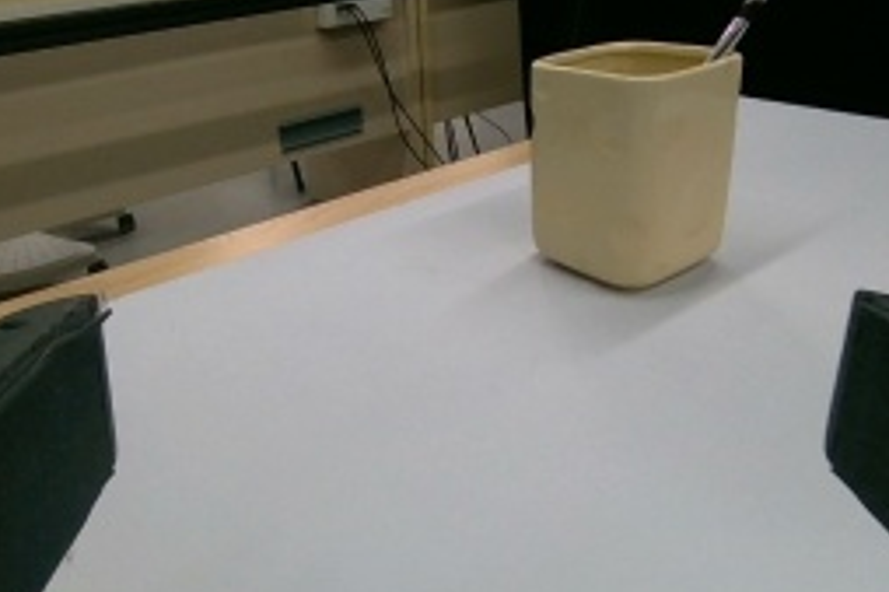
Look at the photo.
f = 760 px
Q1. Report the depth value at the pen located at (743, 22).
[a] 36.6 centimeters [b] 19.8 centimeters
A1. a

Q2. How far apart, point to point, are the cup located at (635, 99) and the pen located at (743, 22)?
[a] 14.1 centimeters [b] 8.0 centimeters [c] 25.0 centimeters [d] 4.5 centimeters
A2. b

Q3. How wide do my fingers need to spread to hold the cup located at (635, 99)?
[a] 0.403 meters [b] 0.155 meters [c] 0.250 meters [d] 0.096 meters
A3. d

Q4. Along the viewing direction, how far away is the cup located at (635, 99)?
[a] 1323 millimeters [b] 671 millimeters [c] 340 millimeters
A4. c

